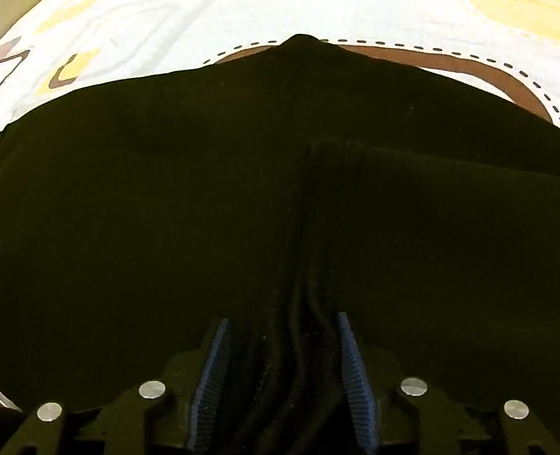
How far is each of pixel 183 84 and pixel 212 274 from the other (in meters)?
0.13

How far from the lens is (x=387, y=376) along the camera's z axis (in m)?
0.08

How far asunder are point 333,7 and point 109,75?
20.8 cm

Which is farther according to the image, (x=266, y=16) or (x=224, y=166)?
(x=266, y=16)

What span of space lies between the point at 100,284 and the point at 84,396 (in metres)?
0.05

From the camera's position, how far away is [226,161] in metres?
0.16

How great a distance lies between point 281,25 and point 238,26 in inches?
1.60

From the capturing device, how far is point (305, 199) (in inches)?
5.44

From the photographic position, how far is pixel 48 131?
0.21 m

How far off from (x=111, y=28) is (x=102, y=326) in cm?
39.3

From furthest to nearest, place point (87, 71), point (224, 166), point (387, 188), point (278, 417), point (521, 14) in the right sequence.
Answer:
1. point (87, 71)
2. point (521, 14)
3. point (224, 166)
4. point (387, 188)
5. point (278, 417)

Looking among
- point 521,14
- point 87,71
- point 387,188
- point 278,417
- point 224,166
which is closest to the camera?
point 278,417

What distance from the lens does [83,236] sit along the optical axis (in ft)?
0.51

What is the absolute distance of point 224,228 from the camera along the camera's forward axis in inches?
5.61

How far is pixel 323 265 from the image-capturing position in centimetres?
12.5

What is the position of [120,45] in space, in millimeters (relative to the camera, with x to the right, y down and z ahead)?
(-170, -196, 310)

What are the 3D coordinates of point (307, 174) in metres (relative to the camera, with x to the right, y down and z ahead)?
(0.011, -0.022, 0.143)

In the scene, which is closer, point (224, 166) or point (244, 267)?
point (244, 267)

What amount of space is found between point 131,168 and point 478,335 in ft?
0.57

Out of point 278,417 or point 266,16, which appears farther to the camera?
point 266,16

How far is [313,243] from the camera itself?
0.13 metres

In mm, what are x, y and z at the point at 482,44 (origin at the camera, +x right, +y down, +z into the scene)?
(141, -129, 190)

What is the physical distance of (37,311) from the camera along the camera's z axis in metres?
0.14
